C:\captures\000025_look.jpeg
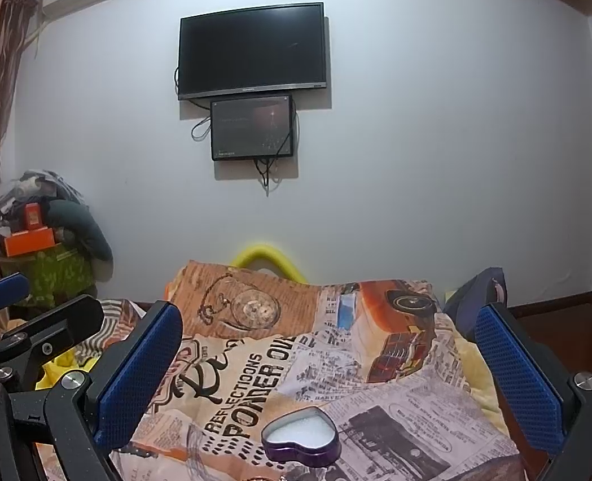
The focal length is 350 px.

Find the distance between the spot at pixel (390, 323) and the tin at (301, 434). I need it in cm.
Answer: ~49 cm
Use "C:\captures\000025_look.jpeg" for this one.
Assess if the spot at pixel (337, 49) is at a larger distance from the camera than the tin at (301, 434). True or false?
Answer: true
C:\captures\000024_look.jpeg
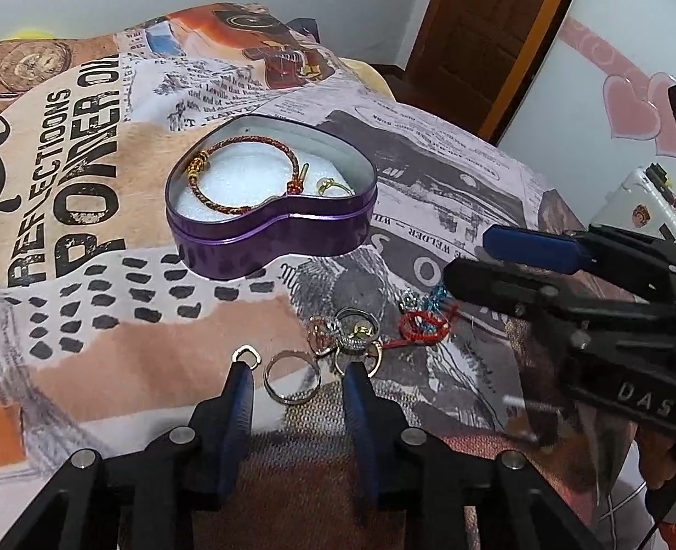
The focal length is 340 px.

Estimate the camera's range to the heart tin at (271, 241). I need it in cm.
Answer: Looks like 15 cm.
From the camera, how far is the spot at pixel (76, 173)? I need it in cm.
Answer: 15 cm, roughly.
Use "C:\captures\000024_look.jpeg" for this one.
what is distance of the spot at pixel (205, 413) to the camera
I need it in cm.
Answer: Maybe 8 cm.
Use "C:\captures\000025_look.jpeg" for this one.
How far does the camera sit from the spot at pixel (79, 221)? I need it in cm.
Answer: I'd estimate 159 cm.
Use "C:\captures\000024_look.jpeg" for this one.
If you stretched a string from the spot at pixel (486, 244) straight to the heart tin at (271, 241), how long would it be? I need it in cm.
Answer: Close to 11 cm.
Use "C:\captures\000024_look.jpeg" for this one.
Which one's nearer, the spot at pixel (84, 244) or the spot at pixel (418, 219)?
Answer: The spot at pixel (84, 244) is in front.
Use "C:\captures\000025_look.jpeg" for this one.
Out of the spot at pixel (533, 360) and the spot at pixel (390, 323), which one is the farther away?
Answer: The spot at pixel (390, 323), by depth.
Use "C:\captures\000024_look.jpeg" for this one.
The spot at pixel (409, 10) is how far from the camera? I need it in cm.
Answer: Somewhere near 159 cm.
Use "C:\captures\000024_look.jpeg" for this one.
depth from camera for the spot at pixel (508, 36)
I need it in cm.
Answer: Somewhere near 127 cm.
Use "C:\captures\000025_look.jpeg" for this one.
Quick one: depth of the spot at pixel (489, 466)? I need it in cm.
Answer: Maybe 31 cm.
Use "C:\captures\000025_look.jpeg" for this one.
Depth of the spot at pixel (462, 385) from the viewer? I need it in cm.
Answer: Depth: 56 cm.
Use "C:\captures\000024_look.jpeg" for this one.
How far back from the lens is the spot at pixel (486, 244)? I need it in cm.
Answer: I'd estimate 16 cm.
